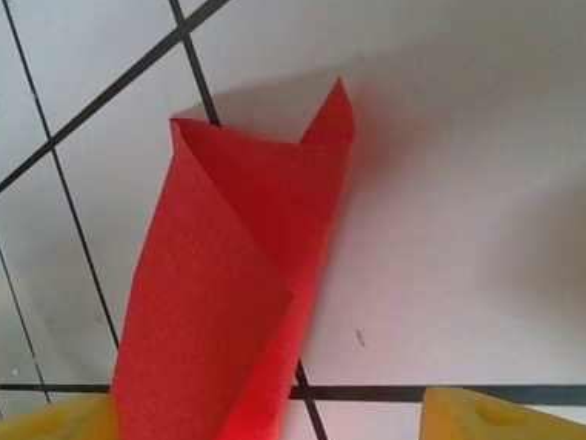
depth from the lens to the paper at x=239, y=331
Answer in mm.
146 mm

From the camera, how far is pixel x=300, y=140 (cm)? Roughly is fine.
14 cm

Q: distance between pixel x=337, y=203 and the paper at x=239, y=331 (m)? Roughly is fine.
0.04 m

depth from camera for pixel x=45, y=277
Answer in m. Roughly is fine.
0.27 m

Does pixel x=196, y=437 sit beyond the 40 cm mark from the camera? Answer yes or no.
No

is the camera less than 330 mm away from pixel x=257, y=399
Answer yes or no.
Yes

